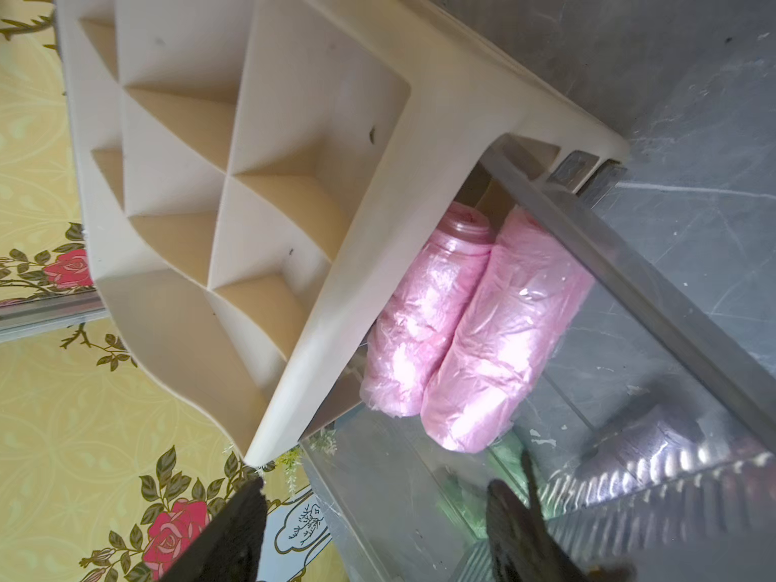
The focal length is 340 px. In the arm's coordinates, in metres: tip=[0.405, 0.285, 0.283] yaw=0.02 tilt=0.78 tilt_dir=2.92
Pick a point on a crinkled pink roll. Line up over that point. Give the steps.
Crinkled pink roll: at (533, 288)
Spot straight below the gripper: (487, 394)
Offset right in the picture ≈ 0.013 m
Offset up in the picture ≈ 0.046 m
Picture right, in the arm's axes = (cos(yaw), sin(yaw)) = (cos(0.02), sin(0.02)) = (1.000, 0.020)
Picture up, in the arm's axes = (-sin(yaw), cos(yaw)) = (-0.020, 1.000)
Move = offset right · picture right + offset up · picture up = 0.013 · (1.000, 0.020) + 0.046 · (-0.020, 1.000) = (0.012, 0.046) m
New position = tip + move = (0.405, 0.285) + (0.012, 0.046) = (0.417, 0.331) m
Length of the move = √(0.012² + 0.046²) = 0.048 m
Lined up before moving (within 0.02 m)? 0.048 ≥ 0.02, so no
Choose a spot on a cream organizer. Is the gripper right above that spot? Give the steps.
Cream organizer: at (283, 131)
Spot straight below the gripper: (487, 394)
Offset right in the picture ≈ -0.052 m
Offset up in the picture ≈ 0.094 m
Picture right, in the arm's axes = (cos(yaw), sin(yaw)) = (cos(0.02), sin(0.02)) = (1.000, 0.020)
Picture up, in the arm's axes = (-sin(yaw), cos(yaw)) = (-0.020, 1.000)
Move = offset right · picture right + offset up · picture up = -0.052 · (1.000, 0.020) + 0.094 · (-0.020, 1.000) = (-0.054, 0.093) m
New position = tip + move = (0.405, 0.285) + (-0.054, 0.093) = (0.351, 0.378) m
Length of the move = √((-0.054)² + 0.093²) = 0.108 m
Lined up (within 0.02 m)? 0.108 ≥ 0.02, so no
